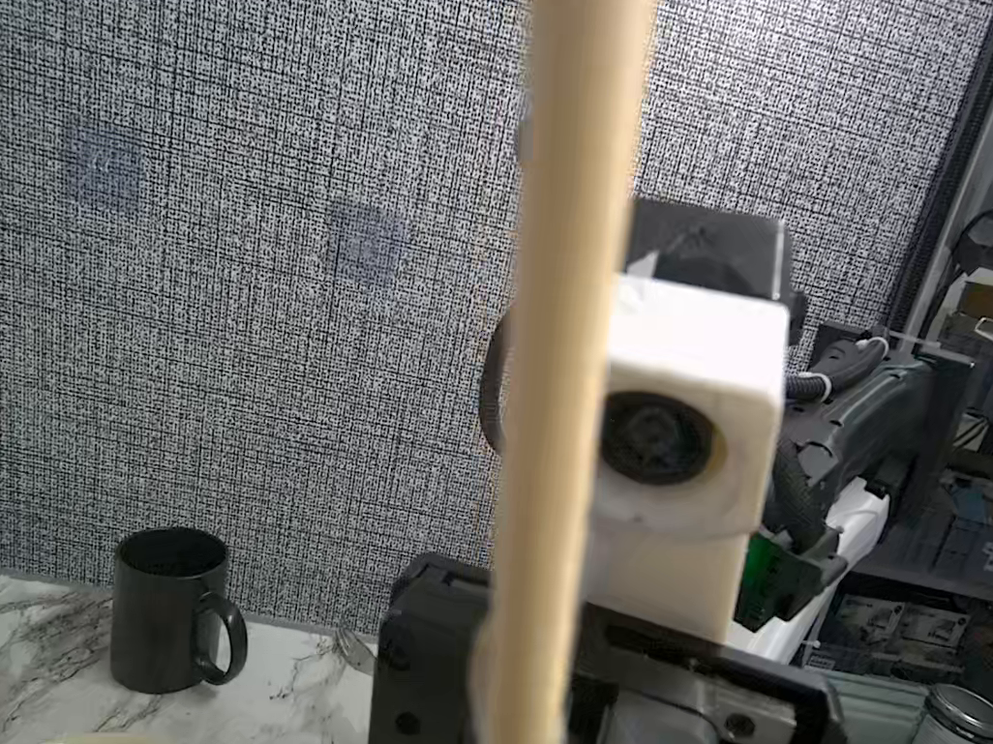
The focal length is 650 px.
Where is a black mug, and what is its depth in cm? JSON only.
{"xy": [175, 622], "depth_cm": 48.0}
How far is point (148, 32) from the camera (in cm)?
53.6
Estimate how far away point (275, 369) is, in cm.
61.8
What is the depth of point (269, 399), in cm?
62.5
